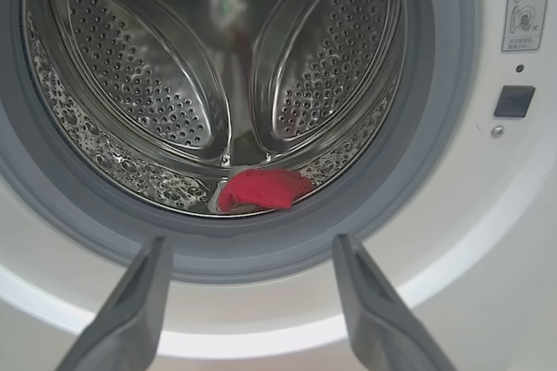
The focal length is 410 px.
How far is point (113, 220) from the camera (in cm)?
31.9
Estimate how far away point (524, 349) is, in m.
0.638
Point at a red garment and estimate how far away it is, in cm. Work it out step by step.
Pixel: (268, 189)
Edges: (221, 191), (313, 186)
Apparent size = √((313 - 221)² + (191 - 186)²) = 92 px
Real size ≈ 8.0 cm
Depth = focal length · real size / apparent size = 410 · 8.0 / 92 = 35.7 cm
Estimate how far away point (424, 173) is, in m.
0.278
